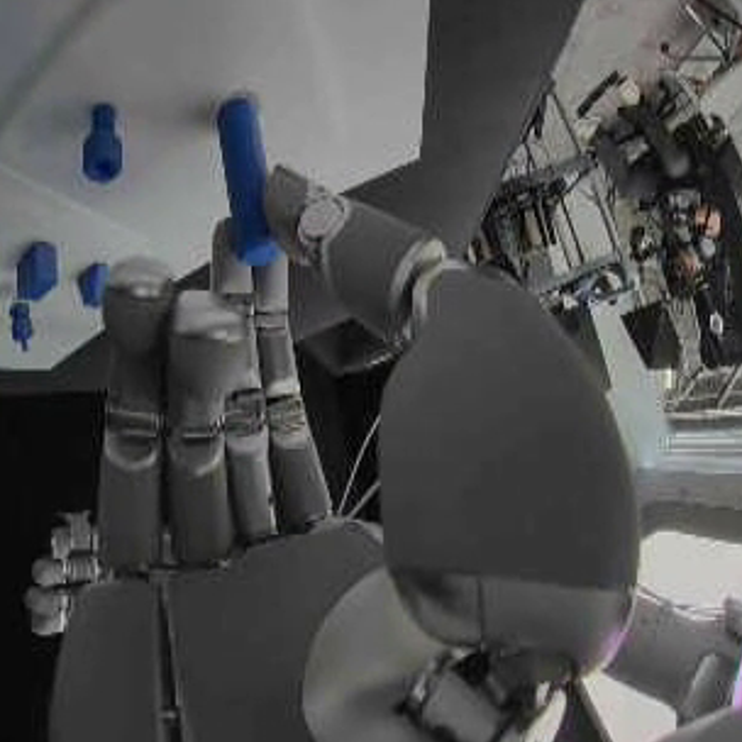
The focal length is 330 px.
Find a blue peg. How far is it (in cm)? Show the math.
Position in the image: (245, 172)
Edge pixels: (234, 96), (260, 267)
Apparent span = sqrt((260 - 234)^2 + (267 - 96)^2) = 173 px
Physical span: about 5.6 cm
Distance from the camera = focal length * physical span / apparent span = 330 * 5.6 / 173 = 10.7 cm
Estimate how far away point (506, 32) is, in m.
0.124
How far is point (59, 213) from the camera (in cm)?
11.6
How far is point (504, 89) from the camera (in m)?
0.164
